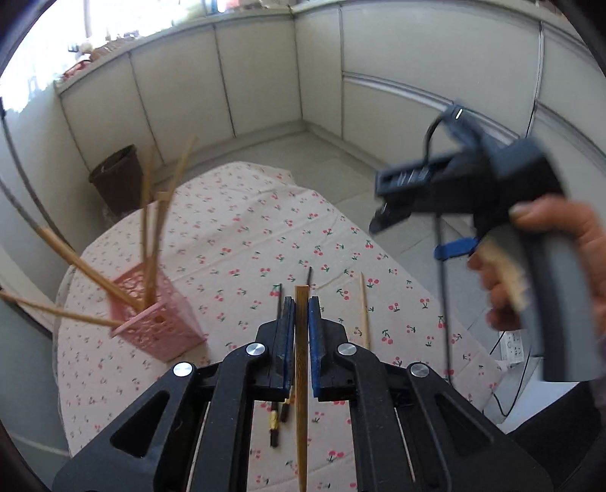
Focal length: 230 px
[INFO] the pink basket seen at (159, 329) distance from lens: 19.2 centimeters
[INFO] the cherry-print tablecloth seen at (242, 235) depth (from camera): 36.3 centimeters
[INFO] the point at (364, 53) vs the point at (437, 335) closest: The point at (437, 335)
